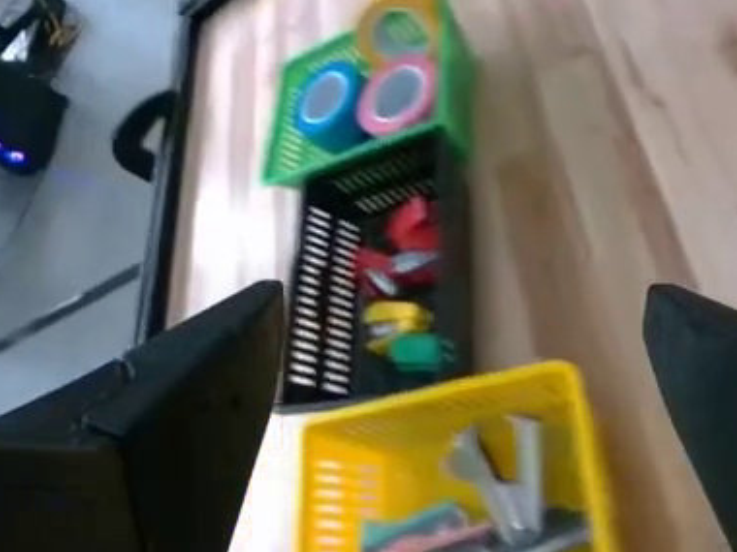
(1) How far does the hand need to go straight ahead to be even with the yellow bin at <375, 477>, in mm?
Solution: 171 mm.
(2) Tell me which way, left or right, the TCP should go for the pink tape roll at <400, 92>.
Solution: Left.
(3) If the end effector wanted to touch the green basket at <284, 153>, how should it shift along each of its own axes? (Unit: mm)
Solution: Left by 104 mm, down by 59 mm, forward by 348 mm.
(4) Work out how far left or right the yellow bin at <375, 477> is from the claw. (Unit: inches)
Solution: Left by 1.2 in.
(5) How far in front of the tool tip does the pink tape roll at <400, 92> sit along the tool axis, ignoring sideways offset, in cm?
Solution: 30.4 cm.
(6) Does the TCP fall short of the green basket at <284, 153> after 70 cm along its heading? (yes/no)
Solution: No.
